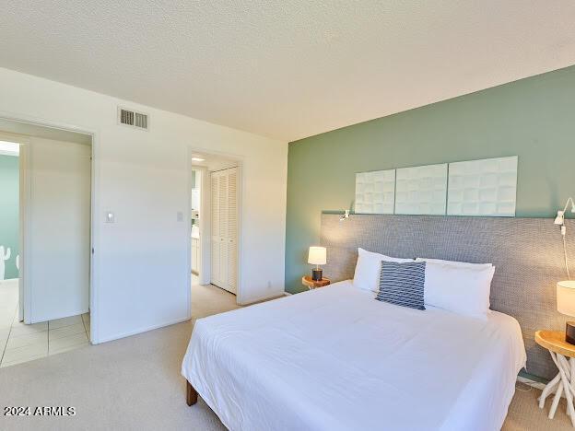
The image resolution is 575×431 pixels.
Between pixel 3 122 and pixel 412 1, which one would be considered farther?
pixel 3 122

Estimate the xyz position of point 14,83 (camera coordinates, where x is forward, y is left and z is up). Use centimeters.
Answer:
(220, 225, 109)

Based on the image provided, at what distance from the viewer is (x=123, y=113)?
9.04ft

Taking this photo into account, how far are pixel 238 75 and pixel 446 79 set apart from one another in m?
1.72

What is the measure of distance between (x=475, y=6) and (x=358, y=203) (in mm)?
2115

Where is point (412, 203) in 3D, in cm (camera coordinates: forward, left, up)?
(283, -132, 13)

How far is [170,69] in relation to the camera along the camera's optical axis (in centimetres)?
214

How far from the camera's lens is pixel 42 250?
3197 mm

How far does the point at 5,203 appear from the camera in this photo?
185 inches

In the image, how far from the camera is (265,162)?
13.2 feet

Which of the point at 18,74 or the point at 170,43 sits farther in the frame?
the point at 18,74

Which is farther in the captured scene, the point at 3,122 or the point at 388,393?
the point at 3,122

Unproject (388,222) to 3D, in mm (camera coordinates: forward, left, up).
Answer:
(2977, -1124, -77)

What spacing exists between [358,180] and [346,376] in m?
2.43

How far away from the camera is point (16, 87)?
2211mm

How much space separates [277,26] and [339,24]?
1.22 feet

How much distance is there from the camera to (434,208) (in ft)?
8.77

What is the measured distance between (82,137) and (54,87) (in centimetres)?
82

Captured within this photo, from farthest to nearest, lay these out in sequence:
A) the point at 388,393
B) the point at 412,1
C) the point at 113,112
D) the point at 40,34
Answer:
the point at 113,112 > the point at 40,34 > the point at 412,1 > the point at 388,393

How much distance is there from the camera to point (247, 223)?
385cm

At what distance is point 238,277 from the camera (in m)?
3.86

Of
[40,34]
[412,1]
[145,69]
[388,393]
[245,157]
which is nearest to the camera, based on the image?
[388,393]

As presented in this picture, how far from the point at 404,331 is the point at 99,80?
125 inches
